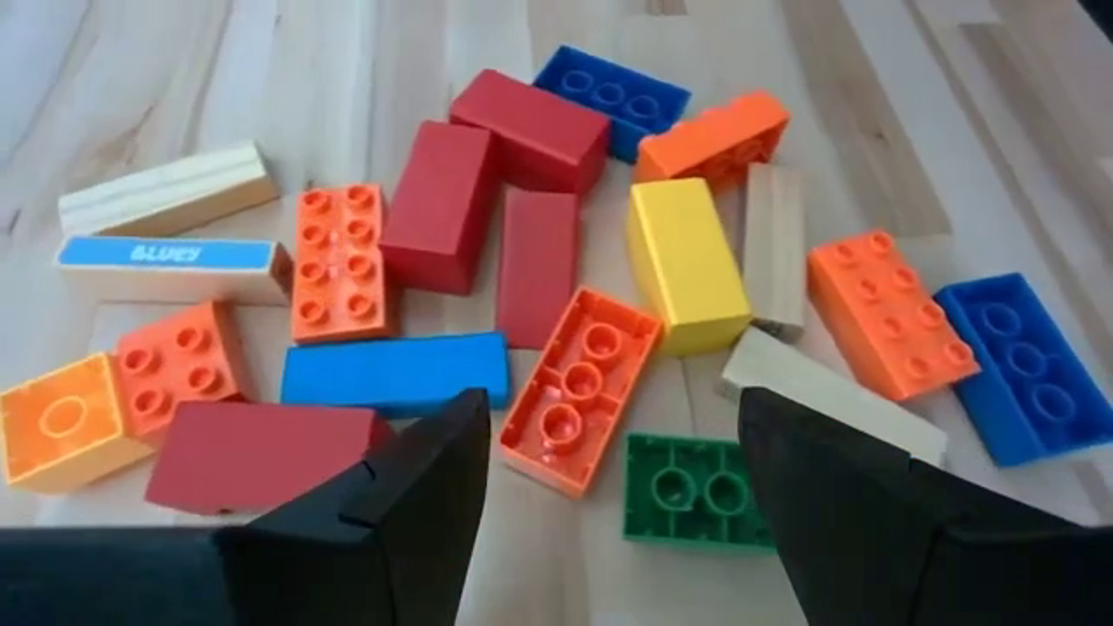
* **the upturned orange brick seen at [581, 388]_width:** 3 cm
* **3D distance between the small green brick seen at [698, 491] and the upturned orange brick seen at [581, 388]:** 5 cm
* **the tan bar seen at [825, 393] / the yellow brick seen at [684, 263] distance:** 7 cm
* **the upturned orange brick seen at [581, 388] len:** 7 cm
